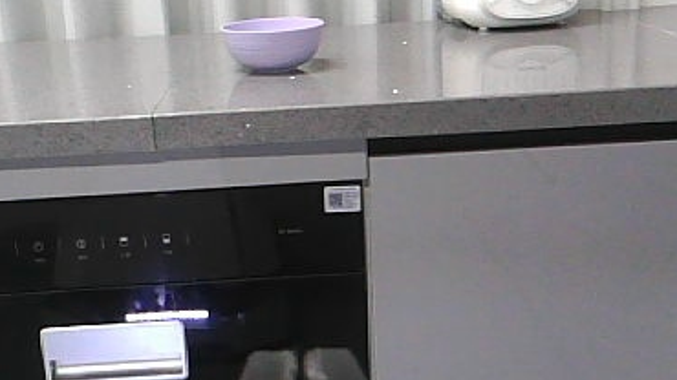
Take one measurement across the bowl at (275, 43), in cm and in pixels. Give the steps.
True size ≈ 11.1 cm
Endpoints: (229, 48), (318, 40)
Size in the image = √((318 - 229)² + (48 - 40)²) = 89 px
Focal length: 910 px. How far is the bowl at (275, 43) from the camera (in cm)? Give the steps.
Depth = focal length · true size / size in the image = 910 · 11.1 / 89 = 113.5 cm
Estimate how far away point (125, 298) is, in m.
1.024
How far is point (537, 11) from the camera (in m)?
1.344
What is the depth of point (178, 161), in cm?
97.2
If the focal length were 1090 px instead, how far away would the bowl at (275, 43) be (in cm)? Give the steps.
Depth = focal length · true size / size in the image = 1090 · 11.1 / 89 = 135.9 cm
